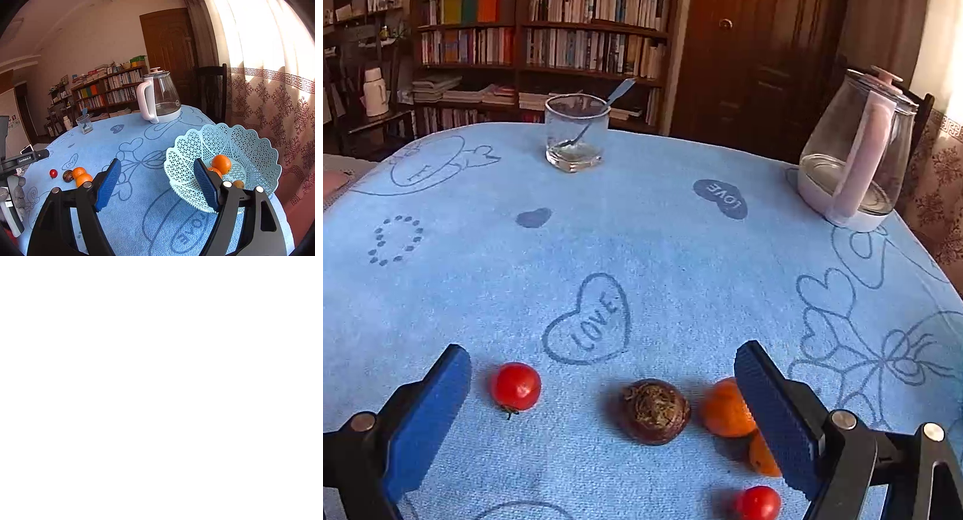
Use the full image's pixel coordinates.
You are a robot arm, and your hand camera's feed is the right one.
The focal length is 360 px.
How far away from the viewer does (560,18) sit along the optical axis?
1.534 metres

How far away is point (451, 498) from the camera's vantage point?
0.136 m

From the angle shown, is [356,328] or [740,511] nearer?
[740,511]

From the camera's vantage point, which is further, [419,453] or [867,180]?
[867,180]

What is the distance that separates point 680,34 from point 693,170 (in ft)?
5.328

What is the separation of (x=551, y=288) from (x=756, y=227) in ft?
0.743

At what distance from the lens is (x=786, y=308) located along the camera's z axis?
0.940 feet

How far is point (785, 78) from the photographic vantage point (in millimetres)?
1685

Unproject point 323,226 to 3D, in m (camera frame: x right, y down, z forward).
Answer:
(-0.303, -0.029, 0.241)

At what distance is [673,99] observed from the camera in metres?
1.867

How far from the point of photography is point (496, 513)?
5.44 inches

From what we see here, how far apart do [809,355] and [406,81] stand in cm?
260.4

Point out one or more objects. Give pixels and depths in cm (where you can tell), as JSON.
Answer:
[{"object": "red tomato", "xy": [516, 385], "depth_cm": 17.9}, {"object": "dark brown fruit", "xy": [654, 411], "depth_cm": 18.3}, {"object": "glass kettle", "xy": [857, 153]}]

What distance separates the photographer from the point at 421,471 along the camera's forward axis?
0.066 metres

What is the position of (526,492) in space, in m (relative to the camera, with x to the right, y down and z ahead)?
(-0.057, 0.123, 0.152)

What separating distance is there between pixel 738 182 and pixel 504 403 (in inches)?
14.84

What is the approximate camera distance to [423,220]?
0.285 metres

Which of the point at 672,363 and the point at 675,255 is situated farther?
the point at 675,255
